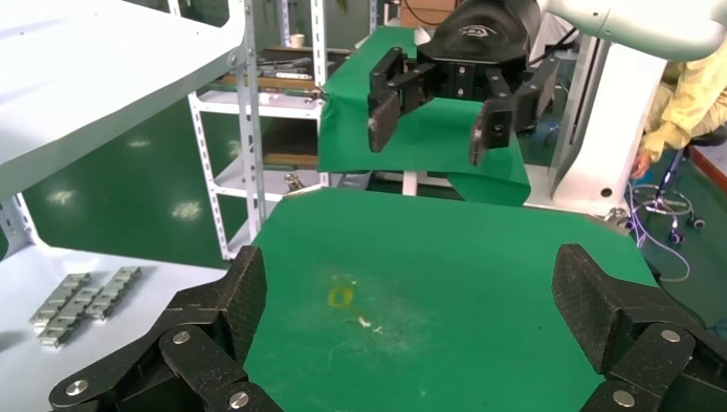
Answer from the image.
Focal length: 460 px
(1) which of the surface at (0, 366) and the surface at (211, 257) does the camera see from farther away
Answer in JSON.
Solution: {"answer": "surface at (211, 257)"}
(2) For my depth test, please say which of the surface at (156, 50) and the surface at (288, 397) is the farther object. Answer in JSON.
Solution: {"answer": "surface at (156, 50)"}
(3) Depth check: which is nearer the camera, the surface at (381, 283) or the surface at (481, 237)? Answer in JSON.
Solution: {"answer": "surface at (381, 283)"}
(4) How far is the surface at (359, 325) from me, looking through this camera in metres? Answer in JSON.
Solution: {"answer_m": 0.523}
